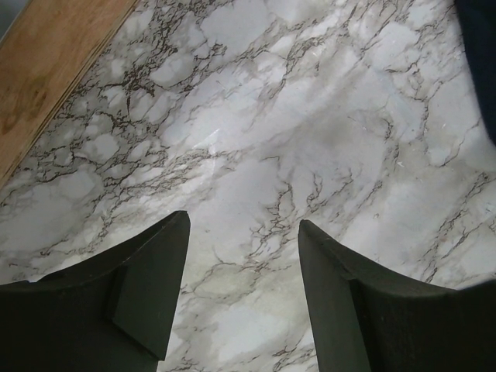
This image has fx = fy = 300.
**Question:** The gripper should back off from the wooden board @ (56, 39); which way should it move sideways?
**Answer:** Right.

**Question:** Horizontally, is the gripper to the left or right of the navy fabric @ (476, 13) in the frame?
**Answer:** Left.

